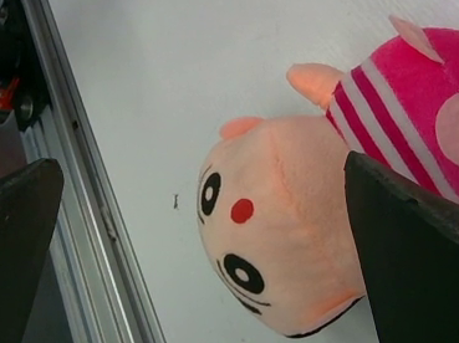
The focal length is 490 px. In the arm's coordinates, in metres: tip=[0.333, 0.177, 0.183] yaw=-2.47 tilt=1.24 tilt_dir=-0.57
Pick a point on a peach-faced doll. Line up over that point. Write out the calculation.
Peach-faced doll: at (285, 225)
Spot straight below the gripper: (416, 188)
Error right in the picture ≈ -0.022 m
Error up in the picture ≈ -0.018 m
Picture right, in the arm's axes = (cos(yaw), sin(yaw)) = (cos(-2.47), sin(-2.47)) = (-0.783, -0.622)
Picture up, in the arm's axes = (-sin(yaw), cos(yaw)) = (0.622, -0.783)
Move = error right × picture right + error up × picture up = -0.022 × (-0.783, -0.622) + (-0.018) × (0.622, -0.783) = (0.006, 0.028) m
Goal = tip + move = (0.333, 0.177) + (0.006, 0.028) = (0.339, 0.205) m
Length of the move = √(0.006² + 0.028²) = 0.029 m
Lined up before the move (within 0.02 m)? 0.029 ≥ 0.02, so no
